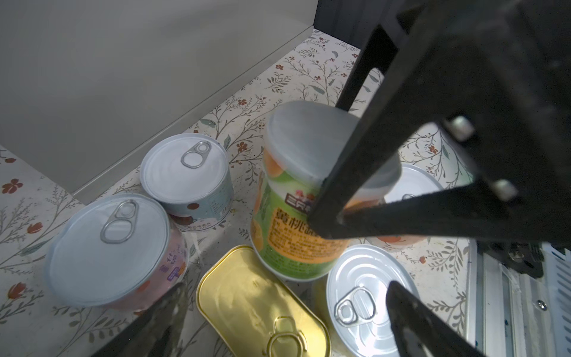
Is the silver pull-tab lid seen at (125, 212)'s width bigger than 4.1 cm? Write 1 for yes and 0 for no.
0

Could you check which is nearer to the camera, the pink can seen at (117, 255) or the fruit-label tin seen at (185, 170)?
the pink can

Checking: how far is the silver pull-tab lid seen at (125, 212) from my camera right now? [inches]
6.1 in

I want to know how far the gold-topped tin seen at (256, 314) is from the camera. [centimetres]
14.4 cm

